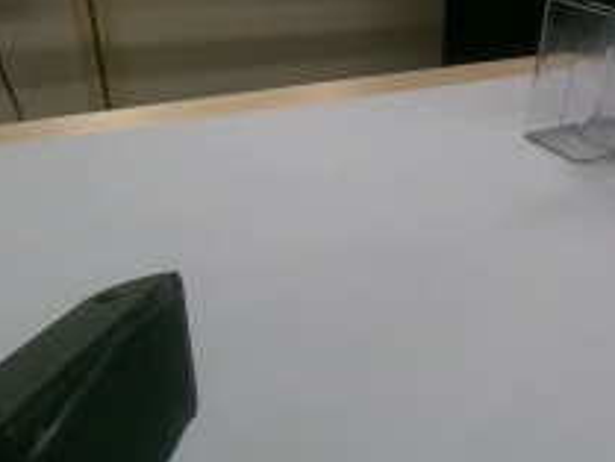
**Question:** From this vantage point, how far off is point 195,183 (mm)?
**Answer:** 382 millimeters

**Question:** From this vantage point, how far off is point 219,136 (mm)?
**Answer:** 442 millimeters

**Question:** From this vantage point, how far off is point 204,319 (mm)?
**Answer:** 274 millimeters

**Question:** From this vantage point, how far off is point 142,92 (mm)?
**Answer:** 1562 millimeters

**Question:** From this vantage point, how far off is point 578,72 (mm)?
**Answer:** 401 millimeters

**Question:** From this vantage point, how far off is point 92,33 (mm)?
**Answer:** 1451 millimeters

